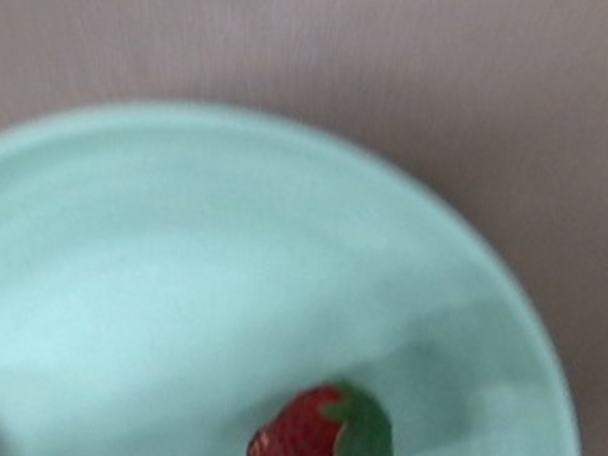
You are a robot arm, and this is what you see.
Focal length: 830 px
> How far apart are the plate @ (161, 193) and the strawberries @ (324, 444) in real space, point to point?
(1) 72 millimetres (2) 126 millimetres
1
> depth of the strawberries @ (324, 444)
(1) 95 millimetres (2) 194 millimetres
2
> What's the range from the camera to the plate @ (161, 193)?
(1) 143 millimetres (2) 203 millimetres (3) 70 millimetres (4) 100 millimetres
2
